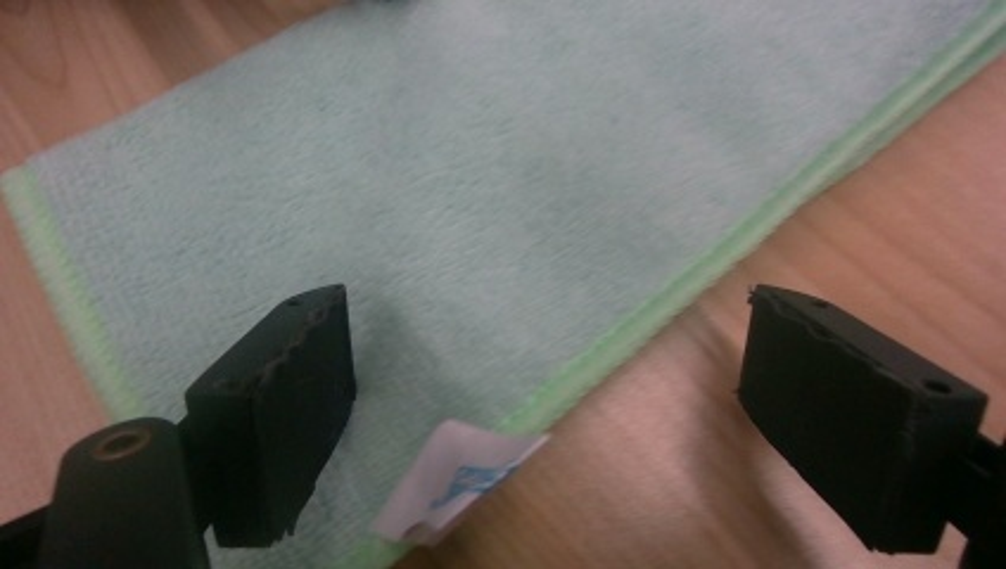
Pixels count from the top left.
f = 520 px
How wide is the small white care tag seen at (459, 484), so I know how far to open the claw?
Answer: 1.4 centimeters
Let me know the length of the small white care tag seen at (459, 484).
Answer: 2.8 centimeters
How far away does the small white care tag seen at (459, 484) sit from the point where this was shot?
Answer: 9.7 centimeters
